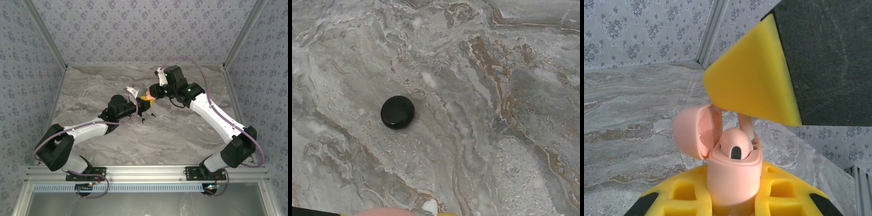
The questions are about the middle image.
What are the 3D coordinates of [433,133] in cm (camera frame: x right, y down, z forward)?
(-0.3, 3.5, 37.7)

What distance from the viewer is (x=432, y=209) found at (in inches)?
13.28

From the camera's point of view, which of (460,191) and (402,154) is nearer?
(460,191)

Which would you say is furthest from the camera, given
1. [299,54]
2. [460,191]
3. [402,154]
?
[299,54]

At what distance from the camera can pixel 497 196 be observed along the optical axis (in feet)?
1.069

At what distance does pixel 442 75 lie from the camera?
40.8 cm

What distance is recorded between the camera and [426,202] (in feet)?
1.125

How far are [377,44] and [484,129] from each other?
23.1 centimetres

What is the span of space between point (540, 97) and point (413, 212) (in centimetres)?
21.2

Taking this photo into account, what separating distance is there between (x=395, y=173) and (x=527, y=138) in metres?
0.173

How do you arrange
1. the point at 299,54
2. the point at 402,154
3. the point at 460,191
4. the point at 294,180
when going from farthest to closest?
the point at 299,54 → the point at 294,180 → the point at 402,154 → the point at 460,191

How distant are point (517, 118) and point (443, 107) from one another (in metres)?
0.096

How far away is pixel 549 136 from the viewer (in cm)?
33.8

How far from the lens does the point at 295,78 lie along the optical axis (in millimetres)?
486

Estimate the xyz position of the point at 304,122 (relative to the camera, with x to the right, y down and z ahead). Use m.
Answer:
(-0.215, 0.023, 0.442)

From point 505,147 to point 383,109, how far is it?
0.171 metres

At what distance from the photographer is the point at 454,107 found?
38.5 centimetres

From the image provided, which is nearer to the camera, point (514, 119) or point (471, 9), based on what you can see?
point (514, 119)

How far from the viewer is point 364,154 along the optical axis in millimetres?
391

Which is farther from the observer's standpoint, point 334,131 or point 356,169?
point 334,131

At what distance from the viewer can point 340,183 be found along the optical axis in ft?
1.254

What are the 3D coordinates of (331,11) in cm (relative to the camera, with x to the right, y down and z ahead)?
(-19.9, -18.4, 52.9)

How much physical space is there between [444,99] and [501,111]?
78 mm
